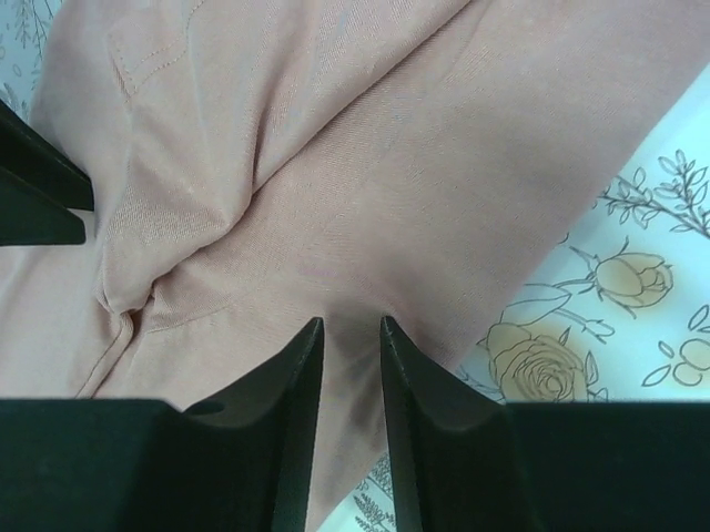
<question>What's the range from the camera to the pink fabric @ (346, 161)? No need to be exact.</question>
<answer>About 15 cm</answer>
